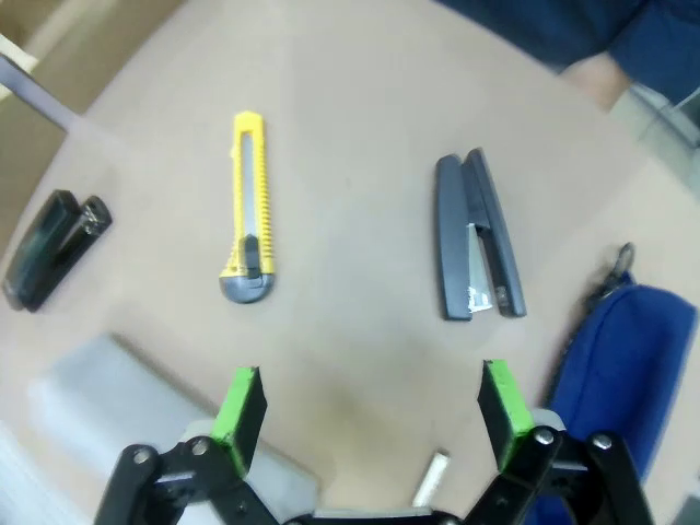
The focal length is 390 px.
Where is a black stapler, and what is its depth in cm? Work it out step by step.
Pixel: (470, 212)
Edges: (467, 158), (484, 309)
Span in pixels = √((484 − 467)² + (309 − 158)²) = 152 px
Actual span ≈ 10.6 cm
Depth = focal length × actual span / span in pixels = 390 × 10.6 / 152 = 27.2 cm
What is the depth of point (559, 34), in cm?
30.6
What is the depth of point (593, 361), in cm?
24.5
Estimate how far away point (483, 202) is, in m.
0.26
